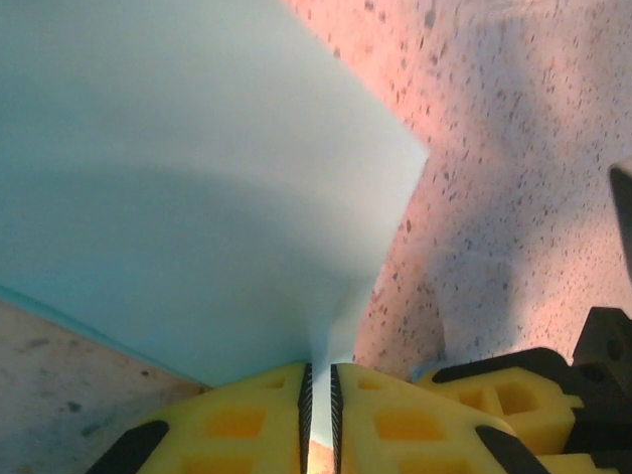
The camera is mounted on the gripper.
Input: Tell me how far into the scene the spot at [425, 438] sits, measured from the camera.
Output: 69 millimetres
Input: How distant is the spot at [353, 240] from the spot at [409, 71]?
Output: 45 millimetres
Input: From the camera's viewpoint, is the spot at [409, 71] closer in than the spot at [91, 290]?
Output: No
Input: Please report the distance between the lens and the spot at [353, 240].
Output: 99 millimetres
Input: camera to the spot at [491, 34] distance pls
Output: 118 millimetres
